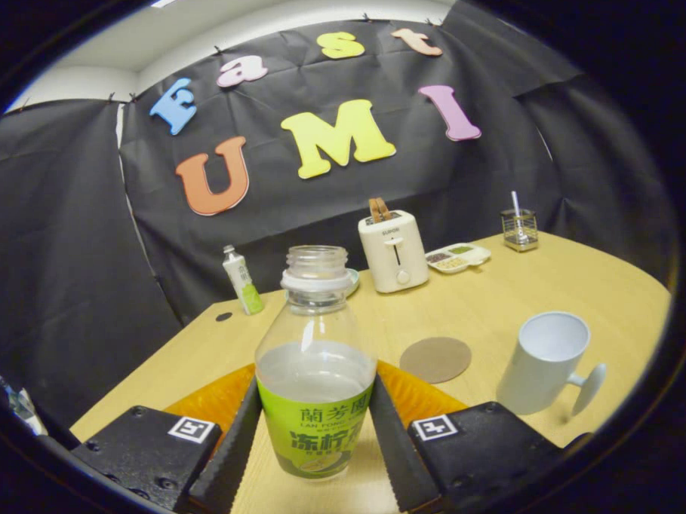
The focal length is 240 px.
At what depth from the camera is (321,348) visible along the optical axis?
0.333ft

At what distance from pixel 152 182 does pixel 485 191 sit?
4.272 ft

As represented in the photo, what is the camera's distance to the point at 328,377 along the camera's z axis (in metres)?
0.095

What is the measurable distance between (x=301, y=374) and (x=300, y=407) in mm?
20

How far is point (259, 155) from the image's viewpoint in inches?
29.74

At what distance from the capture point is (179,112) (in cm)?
69.6

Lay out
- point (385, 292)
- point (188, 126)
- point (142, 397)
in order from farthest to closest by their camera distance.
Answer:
1. point (188, 126)
2. point (385, 292)
3. point (142, 397)

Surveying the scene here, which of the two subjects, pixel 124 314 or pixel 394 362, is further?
pixel 124 314

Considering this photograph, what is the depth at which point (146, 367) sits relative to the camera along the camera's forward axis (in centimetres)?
37.8

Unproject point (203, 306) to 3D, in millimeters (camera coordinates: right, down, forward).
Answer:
(-559, 227, 847)

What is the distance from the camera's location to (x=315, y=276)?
4.33 inches

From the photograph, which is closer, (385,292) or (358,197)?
(385,292)

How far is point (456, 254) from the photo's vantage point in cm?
63.4

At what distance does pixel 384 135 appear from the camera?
72.8 cm

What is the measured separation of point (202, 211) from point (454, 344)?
897mm

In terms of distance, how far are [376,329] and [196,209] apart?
0.794m

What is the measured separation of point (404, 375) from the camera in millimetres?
118

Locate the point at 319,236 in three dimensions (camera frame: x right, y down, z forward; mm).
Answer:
(-76, -78, 794)

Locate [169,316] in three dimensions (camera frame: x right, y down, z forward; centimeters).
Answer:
(-68.7, 27.3, 76.1)

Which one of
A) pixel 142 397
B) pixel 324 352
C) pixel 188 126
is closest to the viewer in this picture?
pixel 324 352

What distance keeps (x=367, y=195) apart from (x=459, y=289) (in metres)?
0.463

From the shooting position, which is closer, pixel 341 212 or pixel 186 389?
pixel 186 389

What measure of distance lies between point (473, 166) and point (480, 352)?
0.768 meters
